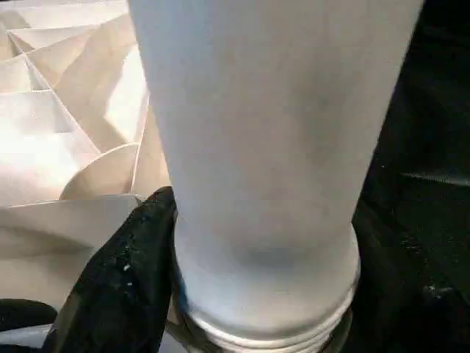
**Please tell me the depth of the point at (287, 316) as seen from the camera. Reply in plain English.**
7.0 cm from the camera.

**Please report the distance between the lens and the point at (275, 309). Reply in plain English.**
7.0 cm.

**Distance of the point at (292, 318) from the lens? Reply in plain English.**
It's about 7.0 cm away.

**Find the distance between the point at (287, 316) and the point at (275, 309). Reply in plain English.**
Roughly 0.3 cm.

